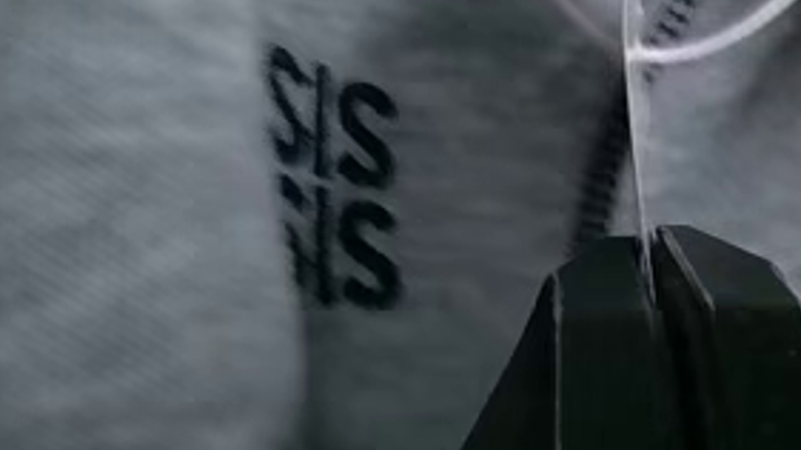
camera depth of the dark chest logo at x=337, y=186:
3.8 in
